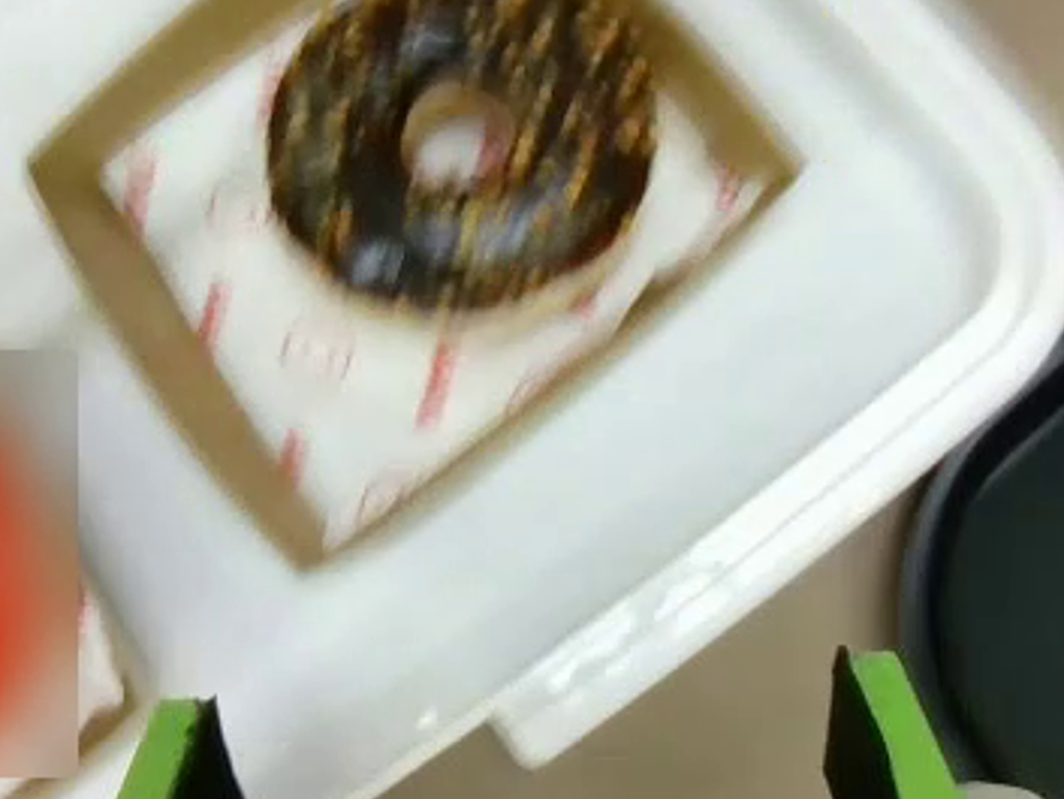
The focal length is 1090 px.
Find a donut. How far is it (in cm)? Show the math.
Location: (507, 40)
Opposite edges: (269, 167), (653, 110)
Span in pixels = √((653 − 269)² + (167 − 110)²) = 388 px
Real span ≈ 9.0 cm
Depth = focal length × real span / span in pixels = 1090 × 9.0 / 388 = 25.3 cm
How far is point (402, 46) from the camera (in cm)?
24.7
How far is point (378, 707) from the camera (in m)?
0.254
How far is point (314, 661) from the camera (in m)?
0.260
